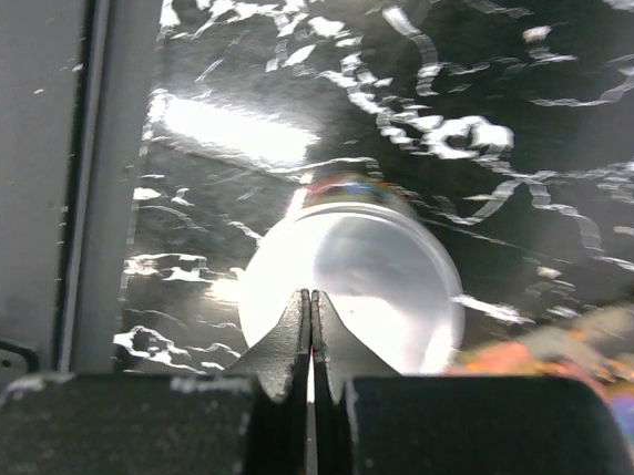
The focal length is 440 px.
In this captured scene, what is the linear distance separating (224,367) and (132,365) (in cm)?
6.6

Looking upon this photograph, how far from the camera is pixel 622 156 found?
0.245 m

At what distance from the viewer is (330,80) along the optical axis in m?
0.243

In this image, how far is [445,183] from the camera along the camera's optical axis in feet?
0.838

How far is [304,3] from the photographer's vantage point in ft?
0.766

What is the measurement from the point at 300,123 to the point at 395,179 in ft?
0.210

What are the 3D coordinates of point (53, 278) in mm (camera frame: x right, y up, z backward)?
(-175, -27, -286)

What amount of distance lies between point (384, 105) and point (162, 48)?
0.129 m

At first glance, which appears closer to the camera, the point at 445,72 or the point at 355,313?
the point at 355,313

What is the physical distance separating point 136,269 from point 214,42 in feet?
0.488

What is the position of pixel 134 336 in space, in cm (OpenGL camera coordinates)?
(-12.6, -6.8, -29.6)

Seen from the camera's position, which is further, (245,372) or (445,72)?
(445,72)

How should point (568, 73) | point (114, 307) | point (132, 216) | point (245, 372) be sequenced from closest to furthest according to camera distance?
point (245, 372) < point (568, 73) < point (132, 216) < point (114, 307)

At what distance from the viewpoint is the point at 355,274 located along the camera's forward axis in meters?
0.163

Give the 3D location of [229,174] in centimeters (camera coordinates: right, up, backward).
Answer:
(-5.2, 3.8, -26.2)

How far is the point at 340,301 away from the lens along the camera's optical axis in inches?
6.55

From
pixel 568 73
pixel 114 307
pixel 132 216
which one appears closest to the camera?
pixel 568 73

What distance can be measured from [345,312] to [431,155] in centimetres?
12.6

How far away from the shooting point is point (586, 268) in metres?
0.265

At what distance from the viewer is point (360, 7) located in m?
0.232

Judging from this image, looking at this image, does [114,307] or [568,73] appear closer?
[568,73]

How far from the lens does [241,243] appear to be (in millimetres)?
273

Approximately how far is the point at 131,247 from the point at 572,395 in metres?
0.282
